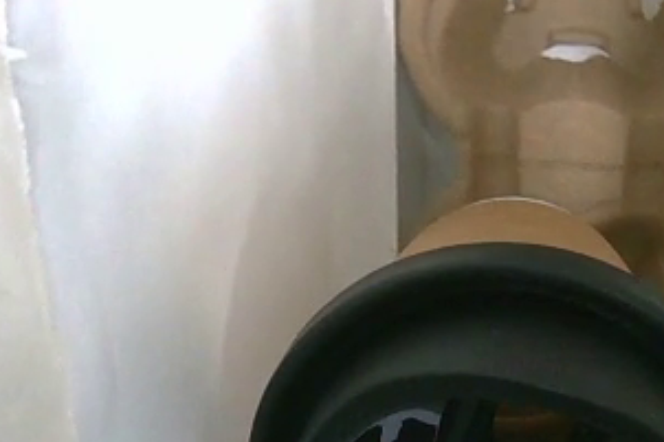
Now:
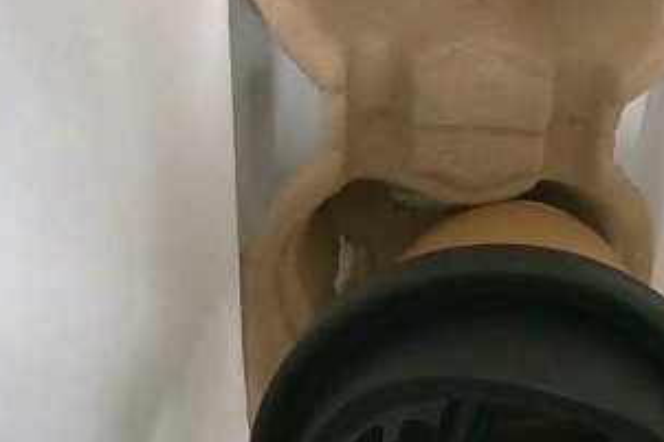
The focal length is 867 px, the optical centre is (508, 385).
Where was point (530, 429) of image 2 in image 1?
moved
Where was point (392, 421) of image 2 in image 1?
moved
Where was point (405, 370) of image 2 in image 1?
moved
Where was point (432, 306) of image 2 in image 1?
moved
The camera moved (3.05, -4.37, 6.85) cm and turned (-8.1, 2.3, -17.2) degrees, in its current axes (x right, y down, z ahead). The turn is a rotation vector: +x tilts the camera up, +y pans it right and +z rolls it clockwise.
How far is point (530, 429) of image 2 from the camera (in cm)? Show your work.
Match in image 1: it moved, so can't triangulate
Depth ≈ 13.3 cm
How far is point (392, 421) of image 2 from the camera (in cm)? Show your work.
Match in image 1: it moved, so can't triangulate
Depth ≈ 13.0 cm
